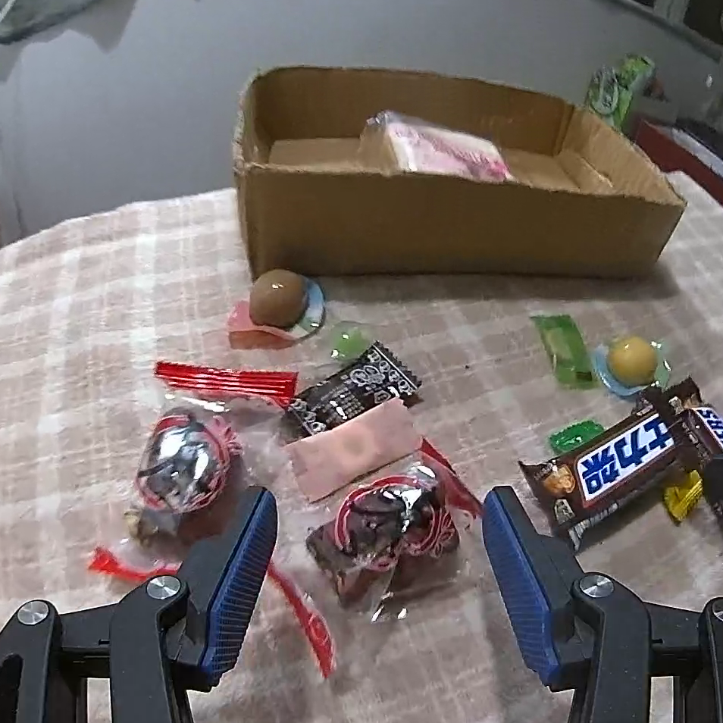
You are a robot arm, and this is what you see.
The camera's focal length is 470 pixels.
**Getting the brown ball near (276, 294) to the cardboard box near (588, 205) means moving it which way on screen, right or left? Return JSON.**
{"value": "right"}

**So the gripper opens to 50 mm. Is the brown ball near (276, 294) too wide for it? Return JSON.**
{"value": false}

